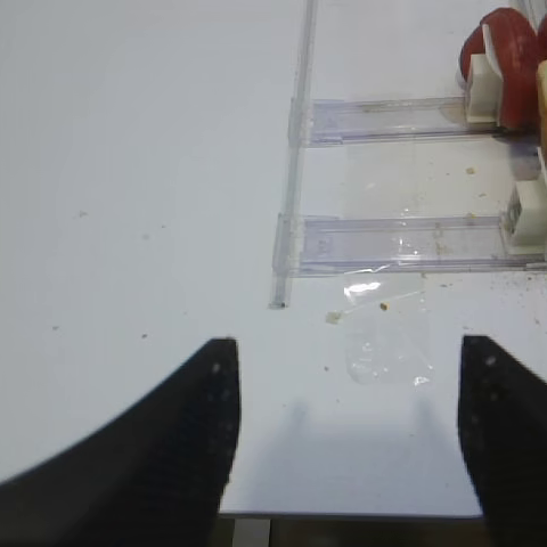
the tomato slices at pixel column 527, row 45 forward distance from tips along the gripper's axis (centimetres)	24.9
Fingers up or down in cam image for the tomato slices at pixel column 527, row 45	up
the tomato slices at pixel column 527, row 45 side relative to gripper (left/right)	right
